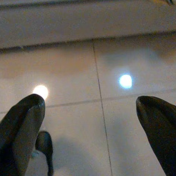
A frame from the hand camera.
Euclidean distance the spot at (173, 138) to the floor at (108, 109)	57.4 centimetres
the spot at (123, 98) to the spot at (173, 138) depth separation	58.2 centimetres
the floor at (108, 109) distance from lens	63.9 centimetres
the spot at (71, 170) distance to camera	58.7 centimetres
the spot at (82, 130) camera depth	61.4 centimetres
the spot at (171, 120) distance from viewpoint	7.3 centimetres
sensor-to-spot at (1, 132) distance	6.0 centimetres
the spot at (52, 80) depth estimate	62.5 centimetres
